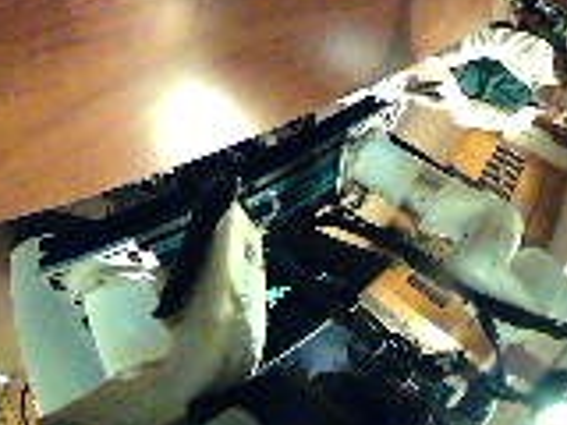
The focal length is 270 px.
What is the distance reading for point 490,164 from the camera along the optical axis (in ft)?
15.074

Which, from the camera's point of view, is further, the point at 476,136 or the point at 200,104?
the point at 476,136

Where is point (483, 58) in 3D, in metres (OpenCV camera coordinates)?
(0.844, -0.513, 0.820)

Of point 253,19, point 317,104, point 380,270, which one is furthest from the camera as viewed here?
point 380,270

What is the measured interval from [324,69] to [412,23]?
17.5 centimetres

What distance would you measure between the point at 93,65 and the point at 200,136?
0.092 meters

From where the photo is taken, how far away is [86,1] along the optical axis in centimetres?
8.2

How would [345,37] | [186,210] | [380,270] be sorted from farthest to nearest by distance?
[380,270]
[186,210]
[345,37]

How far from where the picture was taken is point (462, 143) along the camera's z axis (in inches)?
189.27

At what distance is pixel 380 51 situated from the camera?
0.851 ft

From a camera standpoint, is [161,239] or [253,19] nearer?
[253,19]

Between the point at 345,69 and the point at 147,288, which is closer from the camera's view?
the point at 345,69

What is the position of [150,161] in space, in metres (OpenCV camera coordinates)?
(-0.094, -0.029, 0.180)

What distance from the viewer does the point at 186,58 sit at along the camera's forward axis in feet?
0.453

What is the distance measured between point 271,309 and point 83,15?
483 mm

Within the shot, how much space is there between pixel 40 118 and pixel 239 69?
0.133 meters

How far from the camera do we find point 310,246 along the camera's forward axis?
0.574 meters

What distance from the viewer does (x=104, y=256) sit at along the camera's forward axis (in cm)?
28.9

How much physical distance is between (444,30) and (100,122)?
504 millimetres

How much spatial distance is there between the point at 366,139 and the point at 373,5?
27.1cm

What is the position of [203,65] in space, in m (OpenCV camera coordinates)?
(-0.052, -0.089, 0.149)

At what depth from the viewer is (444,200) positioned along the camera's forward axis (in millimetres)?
394

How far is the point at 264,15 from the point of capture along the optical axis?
14.5 cm
